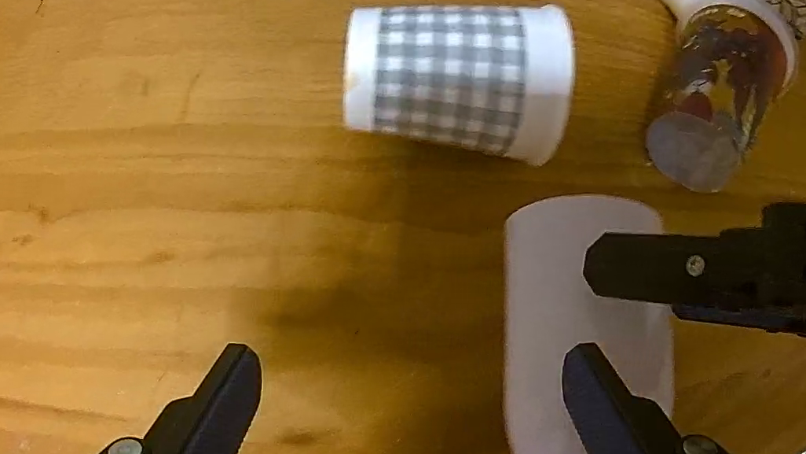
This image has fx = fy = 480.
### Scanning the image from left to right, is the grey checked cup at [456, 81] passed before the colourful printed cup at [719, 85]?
yes

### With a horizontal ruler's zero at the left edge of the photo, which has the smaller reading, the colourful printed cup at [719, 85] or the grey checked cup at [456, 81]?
the grey checked cup

